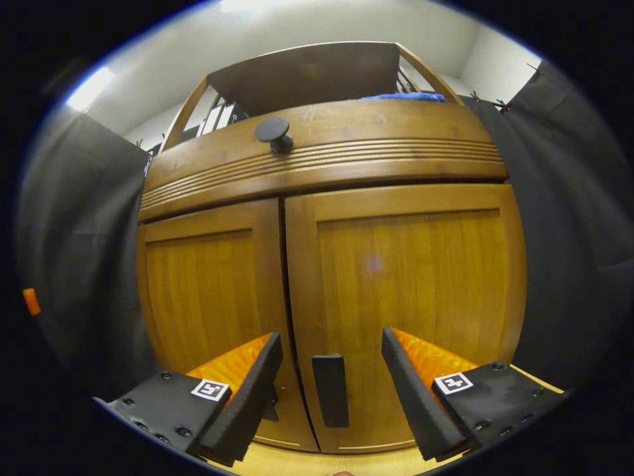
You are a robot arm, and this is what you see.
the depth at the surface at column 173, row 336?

Roughly 23.9 cm

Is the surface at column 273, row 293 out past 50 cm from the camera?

No

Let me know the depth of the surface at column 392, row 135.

Roughly 21.1 cm

